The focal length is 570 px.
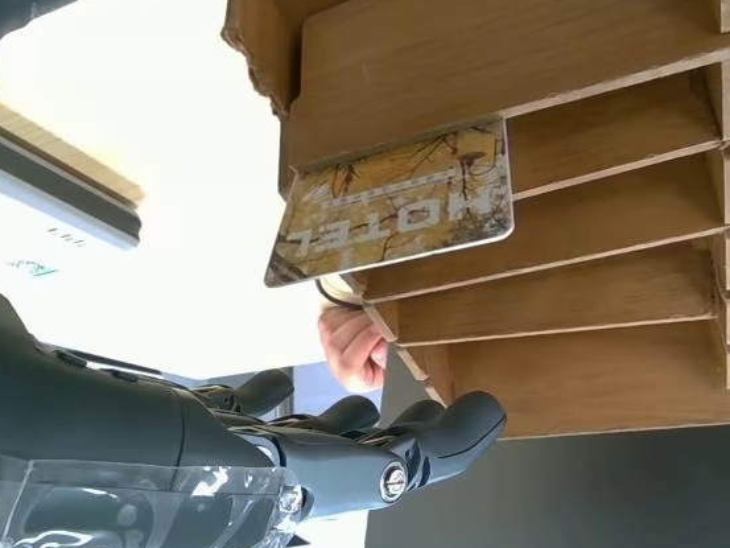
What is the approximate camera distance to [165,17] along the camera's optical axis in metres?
0.204

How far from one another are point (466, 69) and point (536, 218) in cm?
5.6

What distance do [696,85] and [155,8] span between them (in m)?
0.173

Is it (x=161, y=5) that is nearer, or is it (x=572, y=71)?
(x=572, y=71)

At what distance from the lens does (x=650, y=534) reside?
0.825 feet

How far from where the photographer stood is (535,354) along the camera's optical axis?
236 millimetres

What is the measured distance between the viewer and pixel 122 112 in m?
0.251

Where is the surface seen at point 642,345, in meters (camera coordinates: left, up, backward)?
(-0.108, -0.028, -0.222)

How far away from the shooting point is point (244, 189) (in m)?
0.318

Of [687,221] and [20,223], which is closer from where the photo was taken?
[687,221]

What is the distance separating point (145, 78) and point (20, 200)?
0.088 m

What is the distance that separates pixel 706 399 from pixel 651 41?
0.475 ft

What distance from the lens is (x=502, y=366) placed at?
0.240 meters

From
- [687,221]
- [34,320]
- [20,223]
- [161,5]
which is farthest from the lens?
[34,320]

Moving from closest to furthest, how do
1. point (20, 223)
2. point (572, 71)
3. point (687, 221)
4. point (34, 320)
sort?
point (572, 71), point (687, 221), point (20, 223), point (34, 320)

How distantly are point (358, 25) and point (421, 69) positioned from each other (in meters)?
0.028

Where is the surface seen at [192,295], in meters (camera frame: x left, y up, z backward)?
(0.142, -0.017, -0.466)

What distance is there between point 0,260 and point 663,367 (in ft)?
1.111

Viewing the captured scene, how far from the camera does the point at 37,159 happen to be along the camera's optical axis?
26.8cm

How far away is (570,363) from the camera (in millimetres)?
230

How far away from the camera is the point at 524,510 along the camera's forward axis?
27.7 centimetres

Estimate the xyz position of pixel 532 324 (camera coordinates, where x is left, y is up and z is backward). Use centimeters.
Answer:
(-5.6, -1.7, -19.2)

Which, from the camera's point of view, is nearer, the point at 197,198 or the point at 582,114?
the point at 582,114
